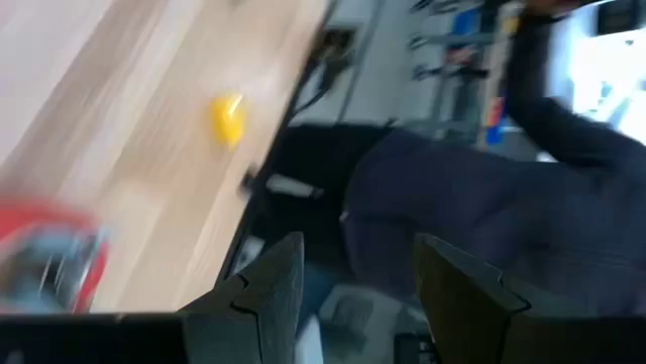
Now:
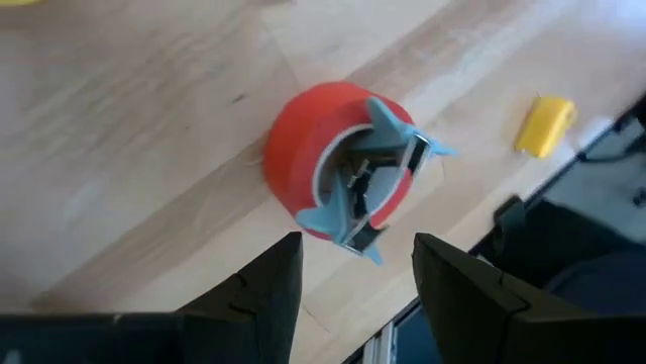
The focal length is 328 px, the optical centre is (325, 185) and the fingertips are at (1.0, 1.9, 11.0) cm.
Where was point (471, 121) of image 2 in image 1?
[165, 151]
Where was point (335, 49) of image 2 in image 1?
out of view
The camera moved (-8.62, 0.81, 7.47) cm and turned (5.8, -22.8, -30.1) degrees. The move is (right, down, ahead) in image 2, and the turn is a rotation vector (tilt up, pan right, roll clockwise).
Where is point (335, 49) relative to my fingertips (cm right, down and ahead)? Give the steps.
Match in image 1: out of view, so can't triangulate
Estimated depth ≈ 12.1 cm
Right of the camera = (x − centre x) × depth ÷ focal length = (335 − 325) × 12.1 ÷ 328 = 0.4 cm
Down from the camera = (y − centre y) × depth ÷ focal length = (49 − 185) × 12.1 ÷ 328 = -5.0 cm
From the fingertips = (right, down, depth) − fingertips = (0.4, -5.0, 12.1) − (1.0, 1.9, 11.0) = (-0.6, -6.9, 1.1) cm
If I closed now, would that point be between the fingertips? no
